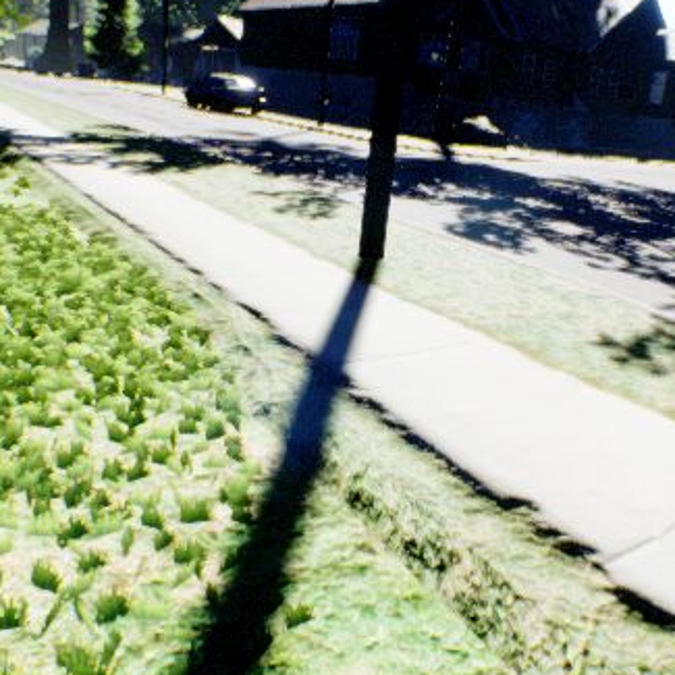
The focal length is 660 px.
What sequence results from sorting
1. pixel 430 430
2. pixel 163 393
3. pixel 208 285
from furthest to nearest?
pixel 208 285
pixel 163 393
pixel 430 430

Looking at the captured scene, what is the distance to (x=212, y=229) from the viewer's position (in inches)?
249

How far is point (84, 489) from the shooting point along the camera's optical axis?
2.39 metres

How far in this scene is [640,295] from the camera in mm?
5940

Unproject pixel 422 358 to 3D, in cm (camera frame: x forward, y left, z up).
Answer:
(368, -49, -11)

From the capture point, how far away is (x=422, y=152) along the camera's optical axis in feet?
67.6

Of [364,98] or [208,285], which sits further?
[364,98]

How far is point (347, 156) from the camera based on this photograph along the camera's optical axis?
16294mm

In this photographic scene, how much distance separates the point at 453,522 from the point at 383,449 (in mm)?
500

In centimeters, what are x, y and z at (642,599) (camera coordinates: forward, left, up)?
(200, -94, -80)

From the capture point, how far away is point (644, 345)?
13.9 feet

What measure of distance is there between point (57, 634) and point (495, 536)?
4.34ft

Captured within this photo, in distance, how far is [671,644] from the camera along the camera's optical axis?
1.84 m

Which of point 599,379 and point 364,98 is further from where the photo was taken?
point 364,98

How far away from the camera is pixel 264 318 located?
13.4ft

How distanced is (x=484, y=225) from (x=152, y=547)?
24.4 feet

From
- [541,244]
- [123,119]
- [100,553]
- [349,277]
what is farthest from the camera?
[123,119]

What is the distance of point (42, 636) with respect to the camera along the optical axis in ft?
6.10

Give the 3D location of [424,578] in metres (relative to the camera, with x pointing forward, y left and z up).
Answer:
(2.15, -0.29, -0.76)

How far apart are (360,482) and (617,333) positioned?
2.71 metres

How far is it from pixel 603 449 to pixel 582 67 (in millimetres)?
42766

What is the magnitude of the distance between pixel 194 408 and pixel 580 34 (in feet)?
147

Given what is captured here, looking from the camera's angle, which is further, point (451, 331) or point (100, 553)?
point (451, 331)
